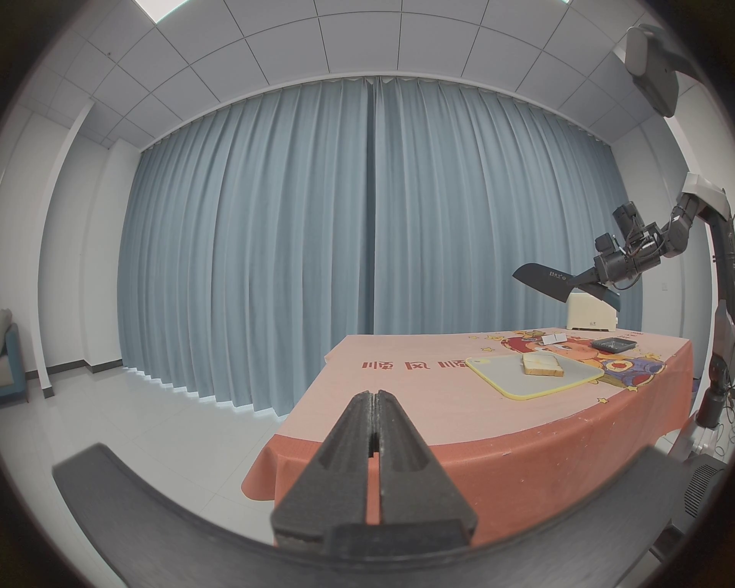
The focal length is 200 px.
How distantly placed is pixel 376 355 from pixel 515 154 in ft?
5.879

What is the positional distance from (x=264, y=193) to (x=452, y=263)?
137.7 cm

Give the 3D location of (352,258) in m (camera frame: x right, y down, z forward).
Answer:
(-0.093, -0.216, 1.186)

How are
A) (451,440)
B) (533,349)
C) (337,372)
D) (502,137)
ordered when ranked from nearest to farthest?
1. (451,440)
2. (337,372)
3. (533,349)
4. (502,137)

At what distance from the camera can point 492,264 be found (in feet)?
3.805

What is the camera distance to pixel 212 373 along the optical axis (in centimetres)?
122.7

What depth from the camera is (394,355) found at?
19.12 inches

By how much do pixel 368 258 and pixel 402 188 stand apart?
519 millimetres

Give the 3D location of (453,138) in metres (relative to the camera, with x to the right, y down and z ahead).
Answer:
(0.631, -1.159, 1.172)

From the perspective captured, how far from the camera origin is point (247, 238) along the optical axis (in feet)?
4.031

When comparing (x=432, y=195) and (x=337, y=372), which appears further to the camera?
(x=432, y=195)

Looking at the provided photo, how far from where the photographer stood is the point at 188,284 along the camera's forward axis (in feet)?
4.016

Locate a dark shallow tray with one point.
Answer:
(613, 343)

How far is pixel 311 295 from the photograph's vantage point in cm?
122.3

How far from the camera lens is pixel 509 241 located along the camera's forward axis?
1.146m

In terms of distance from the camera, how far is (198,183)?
1.219m

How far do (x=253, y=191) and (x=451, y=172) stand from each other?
140.3 cm

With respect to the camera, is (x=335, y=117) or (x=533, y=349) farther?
(x=335, y=117)
